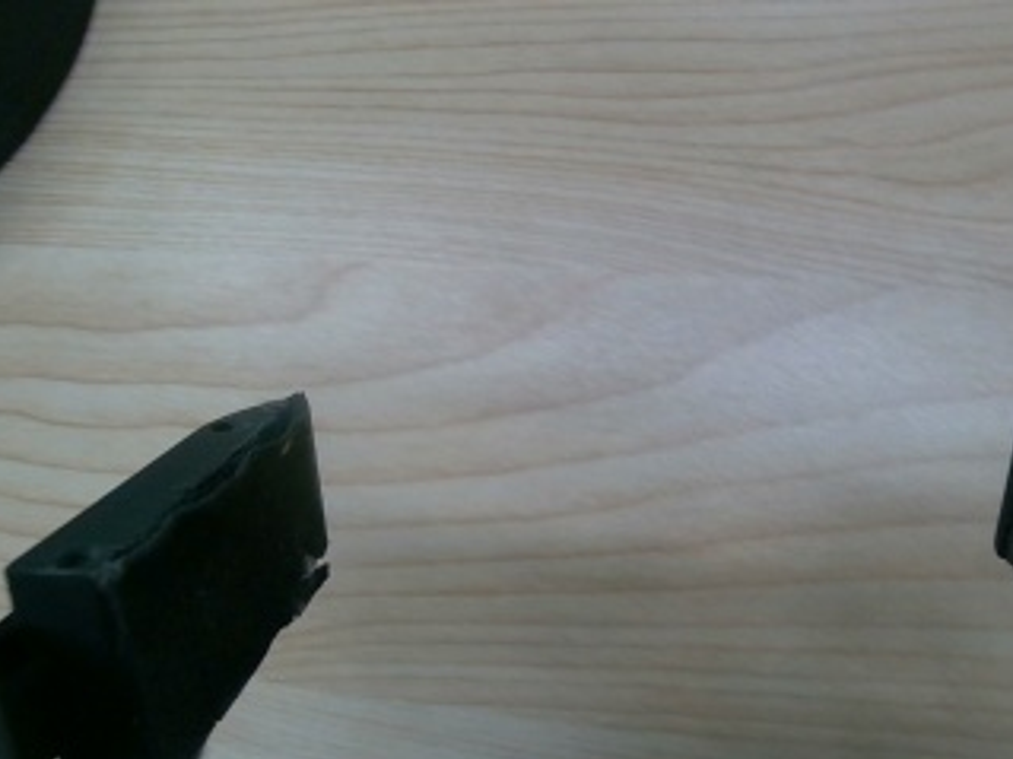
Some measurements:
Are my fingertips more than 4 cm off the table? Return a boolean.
false
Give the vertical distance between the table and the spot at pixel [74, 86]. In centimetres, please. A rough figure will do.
0 cm
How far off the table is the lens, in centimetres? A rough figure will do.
13 cm
